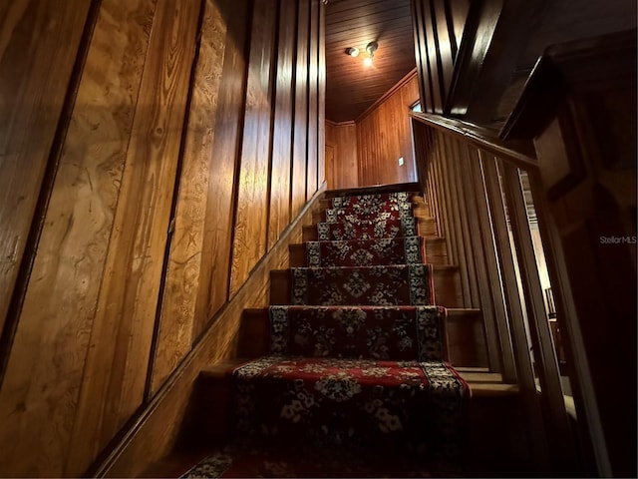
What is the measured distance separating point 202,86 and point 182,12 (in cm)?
27

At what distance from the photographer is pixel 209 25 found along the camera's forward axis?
51.4 inches

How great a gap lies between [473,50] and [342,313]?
3.96 feet

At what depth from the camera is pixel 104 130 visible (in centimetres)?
81

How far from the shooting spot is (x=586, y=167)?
416mm

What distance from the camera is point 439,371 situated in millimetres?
1001

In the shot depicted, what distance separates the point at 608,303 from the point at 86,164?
1108 millimetres

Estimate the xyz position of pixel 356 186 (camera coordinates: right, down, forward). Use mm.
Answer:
(734, -1047, 5688)

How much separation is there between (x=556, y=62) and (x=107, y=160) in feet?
3.34

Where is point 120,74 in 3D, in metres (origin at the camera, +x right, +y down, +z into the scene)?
(-0.59, -0.49, 0.86)

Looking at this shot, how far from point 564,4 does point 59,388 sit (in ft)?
6.28

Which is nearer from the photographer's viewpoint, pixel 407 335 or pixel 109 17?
pixel 109 17

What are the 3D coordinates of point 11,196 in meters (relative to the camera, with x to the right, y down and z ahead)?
(-0.64, -0.09, 0.60)

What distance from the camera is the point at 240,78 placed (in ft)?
5.23

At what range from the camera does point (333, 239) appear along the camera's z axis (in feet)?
7.23

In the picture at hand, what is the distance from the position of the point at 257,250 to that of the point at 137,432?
3.21 feet

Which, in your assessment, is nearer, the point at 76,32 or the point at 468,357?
the point at 76,32

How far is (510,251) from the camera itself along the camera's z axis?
955 millimetres

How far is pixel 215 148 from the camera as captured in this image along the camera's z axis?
1.32 m

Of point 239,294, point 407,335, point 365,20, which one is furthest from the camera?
point 365,20

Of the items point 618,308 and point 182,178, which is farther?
point 182,178

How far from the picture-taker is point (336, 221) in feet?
8.21

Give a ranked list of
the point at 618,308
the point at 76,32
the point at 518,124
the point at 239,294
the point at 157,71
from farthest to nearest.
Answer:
the point at 239,294
the point at 157,71
the point at 76,32
the point at 518,124
the point at 618,308
